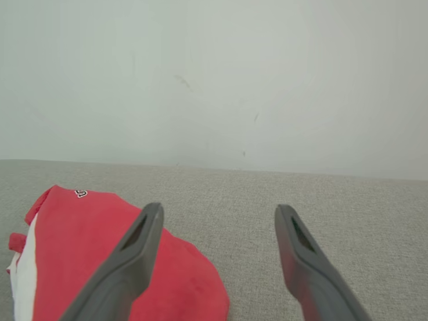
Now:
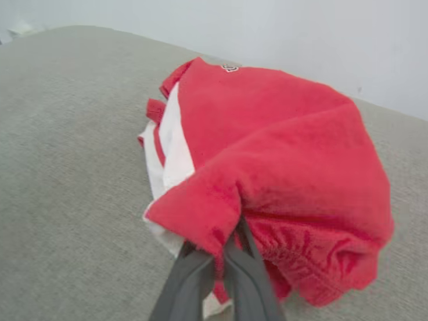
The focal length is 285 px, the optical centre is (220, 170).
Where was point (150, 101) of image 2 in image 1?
[13, 235]
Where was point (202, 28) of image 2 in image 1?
[100, 135]
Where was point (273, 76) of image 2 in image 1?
[94, 198]
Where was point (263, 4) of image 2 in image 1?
[145, 106]
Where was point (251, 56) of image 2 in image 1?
[148, 148]
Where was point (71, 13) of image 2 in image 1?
out of view
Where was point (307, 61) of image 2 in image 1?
[196, 141]
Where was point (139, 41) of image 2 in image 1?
[28, 168]
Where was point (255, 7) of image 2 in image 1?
[138, 110]
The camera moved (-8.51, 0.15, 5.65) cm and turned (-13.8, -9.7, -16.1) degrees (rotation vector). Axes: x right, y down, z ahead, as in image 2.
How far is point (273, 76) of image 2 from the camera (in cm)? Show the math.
Same point in image 1: (94, 198)
Lens distortion: small
With the camera's turn undone = (94, 198) rotated by (13.8, 9.7, 16.1) degrees = (153, 102)
Disparity in x = 153 - 273 = -120 px
Pixels from centre = 153 - 220 = -67 px
Depth = (focal length × move right - pixels from centre × move ahead) / disparity = (285 × (-8.51) - (-67) × 5.65) / (-120) = (-2425.35 - (-378.55)) / (-120) = -2046.8 / (-120) = 17.1 cm
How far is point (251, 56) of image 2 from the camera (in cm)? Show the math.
Same point in image 1: (148, 148)
Lens distortion: small
With the camera's turn undone = (148, 148) rotated by (13.8, 9.7, 16.1) degrees = (214, 65)
Disparity in x = 214 - 251 = -37 px
Pixels from centre = 214 - 220 = -6 px
Depth = (focal length × move right - pixels from centre × move ahead) / disparity = (285 × (-8.51) - (-6) × 5.65) / (-37) = (-2425.35 - (-33.9)) / (-37) = -2391.45 / (-37) = 64.6 cm
